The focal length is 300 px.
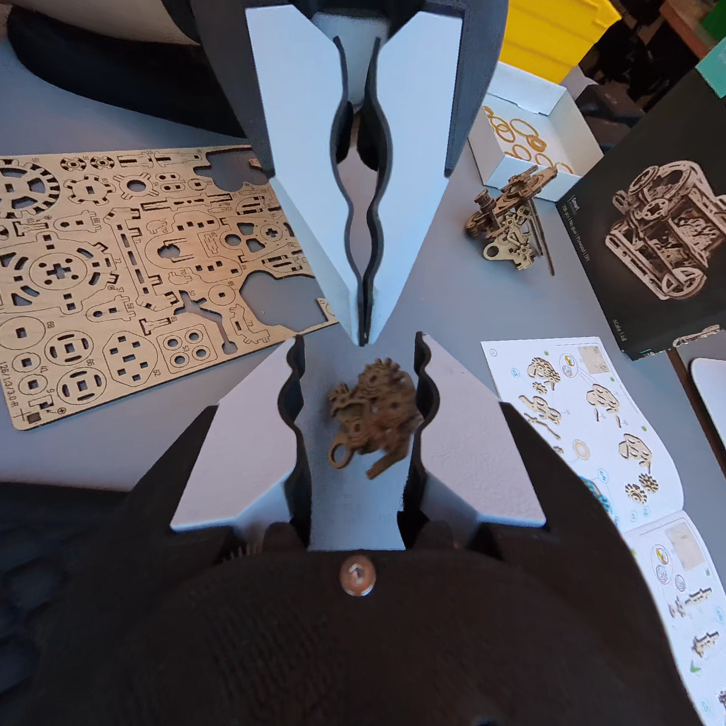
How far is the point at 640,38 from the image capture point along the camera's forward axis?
1.75m

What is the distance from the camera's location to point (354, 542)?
0.16 m

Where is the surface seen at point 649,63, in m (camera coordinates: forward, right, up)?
(1.663, 1.564, 1.634)

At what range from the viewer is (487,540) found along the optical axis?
0.06 metres

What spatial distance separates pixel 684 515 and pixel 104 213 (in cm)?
46.4

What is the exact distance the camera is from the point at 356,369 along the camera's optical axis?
20.1cm

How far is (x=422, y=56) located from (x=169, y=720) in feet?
0.50

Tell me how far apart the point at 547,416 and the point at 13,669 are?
0.970ft

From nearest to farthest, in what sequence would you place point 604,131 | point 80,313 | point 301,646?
1. point 301,646
2. point 80,313
3. point 604,131

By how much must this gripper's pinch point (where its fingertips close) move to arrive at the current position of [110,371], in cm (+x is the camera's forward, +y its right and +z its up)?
(0.2, -12.7, -1.7)

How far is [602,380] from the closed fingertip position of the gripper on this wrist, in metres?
0.24

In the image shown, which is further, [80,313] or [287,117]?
[80,313]

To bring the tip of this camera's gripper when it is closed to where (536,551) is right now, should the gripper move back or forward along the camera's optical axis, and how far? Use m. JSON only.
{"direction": "back", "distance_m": 0.096}

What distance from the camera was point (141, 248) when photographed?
184mm

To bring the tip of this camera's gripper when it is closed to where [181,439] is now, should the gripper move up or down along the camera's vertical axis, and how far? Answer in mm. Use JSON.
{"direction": "down", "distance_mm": 33}

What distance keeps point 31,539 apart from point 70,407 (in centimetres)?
5.7

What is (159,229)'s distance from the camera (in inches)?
7.58

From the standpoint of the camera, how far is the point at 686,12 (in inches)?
53.39

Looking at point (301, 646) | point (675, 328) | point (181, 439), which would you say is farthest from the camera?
point (675, 328)

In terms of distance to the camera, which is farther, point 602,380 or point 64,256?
point 602,380

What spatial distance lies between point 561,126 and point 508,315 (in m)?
0.35

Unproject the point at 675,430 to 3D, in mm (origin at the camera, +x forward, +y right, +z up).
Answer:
(275, 282, -61)

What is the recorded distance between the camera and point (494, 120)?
0.39m

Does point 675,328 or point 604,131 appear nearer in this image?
point 675,328

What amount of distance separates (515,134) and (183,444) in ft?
1.64

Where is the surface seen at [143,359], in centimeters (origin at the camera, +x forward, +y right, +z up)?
(16.2, -11.7, 0.2)

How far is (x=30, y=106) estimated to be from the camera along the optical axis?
0.20 m
